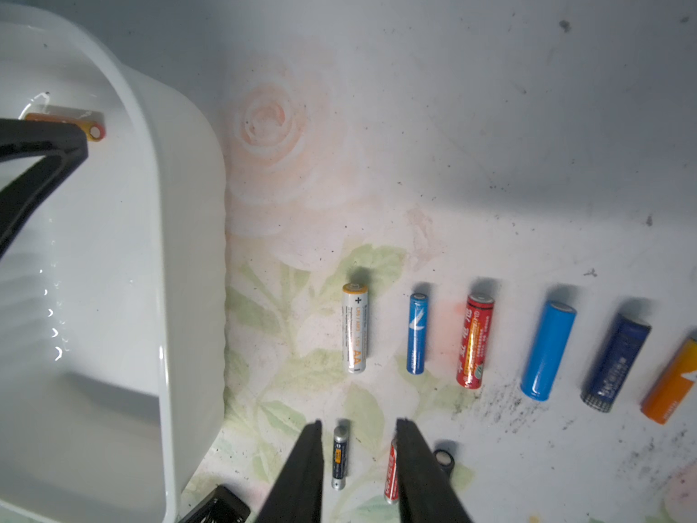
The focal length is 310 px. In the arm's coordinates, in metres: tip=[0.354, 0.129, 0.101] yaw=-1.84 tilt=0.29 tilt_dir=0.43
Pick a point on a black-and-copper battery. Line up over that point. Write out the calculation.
Black-and-copper battery: at (340, 434)
Spot straight below the gripper: (381, 312)
Offset right in the image ≈ -0.024 m
Offset up in the image ≈ -0.082 m
Image right, in the arm's axes = (cos(yaw), sin(yaw)) = (cos(-1.84), sin(-1.84)) = (-0.266, -0.964)
Image up, in the arm's axes = (-sin(yaw), cos(yaw)) = (0.964, -0.266)
Move = offset right × image right + offset up × image up = -0.024 × (-0.266, -0.964) + (-0.082) × (0.964, -0.266) = (-0.073, 0.045) m
Goal = tip + move = (0.354, 0.129) + (-0.073, 0.045) = (0.281, 0.174) m
Length of the move = √((-0.073)² + 0.045²) = 0.086 m
Already lined up (within 0.02 m)? 0.086 ≥ 0.02, so no
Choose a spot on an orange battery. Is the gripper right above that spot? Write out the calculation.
Orange battery: at (673, 385)
Spot straight below the gripper: (381, 312)
Offset right in the image ≈ 0.148 m
Offset up in the image ≈ -0.021 m
Image right, in the arm's axes = (cos(yaw), sin(yaw)) = (cos(-1.84), sin(-1.84)) = (-0.266, -0.964)
Image up, in the arm's axes = (-sin(yaw), cos(yaw)) = (0.964, -0.266)
Move = offset right × image right + offset up × image up = 0.148 × (-0.266, -0.964) + (-0.021) × (0.964, -0.266) = (-0.060, -0.137) m
Goal = tip + move = (0.354, 0.129) + (-0.060, -0.137) = (0.294, -0.008) m
Length of the move = √((-0.060)² + (-0.137)²) = 0.150 m
Lined up (within 0.02 m)? 0.150 ≥ 0.02, so no
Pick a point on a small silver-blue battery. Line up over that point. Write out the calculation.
Small silver-blue battery: at (418, 300)
Spot straight below the gripper: (381, 312)
Offset right in the image ≈ 0.021 m
Offset up in the image ≈ 0.011 m
Image right, in the arm's axes = (cos(yaw), sin(yaw)) = (cos(-1.84), sin(-1.84)) = (-0.266, -0.964)
Image up, in the arm's axes = (-sin(yaw), cos(yaw)) = (0.964, -0.266)
Move = offset right × image right + offset up × image up = 0.021 × (-0.266, -0.964) + 0.011 × (0.964, -0.266) = (0.005, -0.023) m
Goal = tip + move = (0.354, 0.129) + (0.005, -0.023) = (0.359, 0.106) m
Length of the move = √(0.005² + (-0.023)²) = 0.024 m
Already lined up (within 0.02 m)? 0.024 ≥ 0.02, so no
